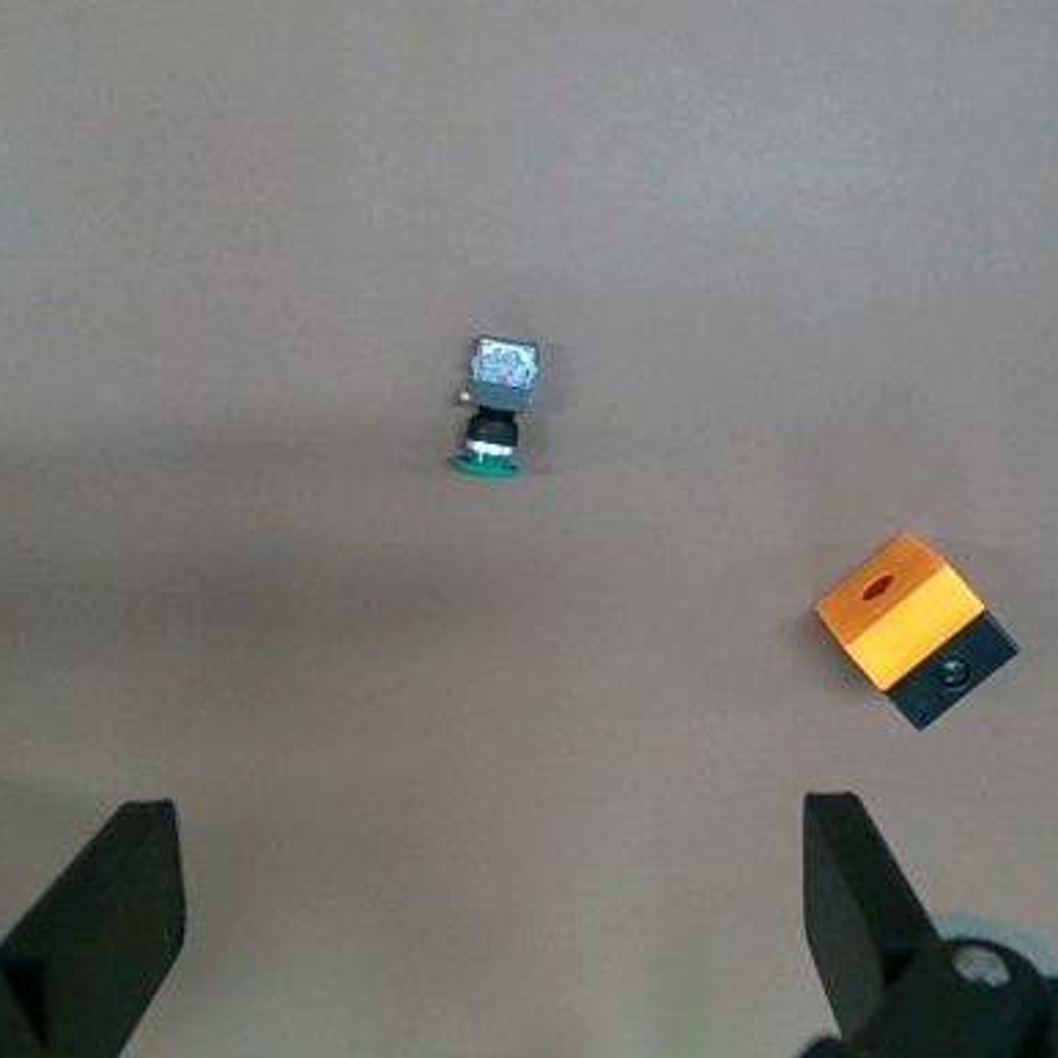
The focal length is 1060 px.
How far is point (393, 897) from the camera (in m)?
0.675
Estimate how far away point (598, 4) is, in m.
0.588
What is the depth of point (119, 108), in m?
0.600
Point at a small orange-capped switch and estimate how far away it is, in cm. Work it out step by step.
Location: (905, 615)
Edge pixels: (864, 567), (966, 689)
Span in pixels = sqrt((966 - 864)^2 + (689 - 567)^2) = 159 px
Actual span: about 8.7 cm
Depth = focal length * actual span / span in pixels = 1060 * 8.7 / 159 = 58.0 cm
